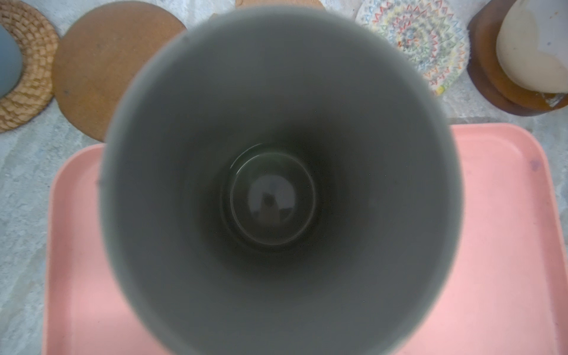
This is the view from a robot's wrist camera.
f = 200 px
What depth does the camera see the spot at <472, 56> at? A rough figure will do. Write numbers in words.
Eighteen centimetres
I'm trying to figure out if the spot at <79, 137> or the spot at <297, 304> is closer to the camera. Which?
The spot at <297, 304>
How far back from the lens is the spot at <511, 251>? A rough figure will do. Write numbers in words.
Sixteen centimetres
